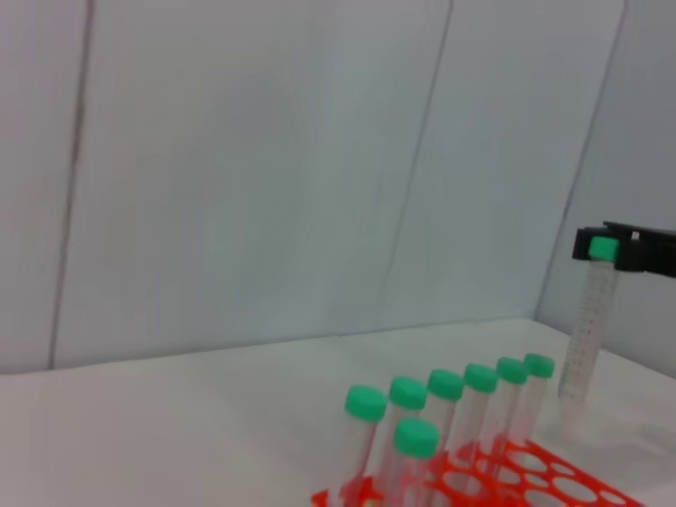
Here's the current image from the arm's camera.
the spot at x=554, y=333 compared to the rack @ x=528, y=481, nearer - The rack @ x=528, y=481
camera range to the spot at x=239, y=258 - 0.622 meters
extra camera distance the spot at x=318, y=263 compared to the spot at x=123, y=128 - 0.190 meters
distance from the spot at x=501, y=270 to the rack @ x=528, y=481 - 0.544 meters
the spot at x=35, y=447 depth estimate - 0.426 meters
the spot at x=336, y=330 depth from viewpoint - 0.753 meters
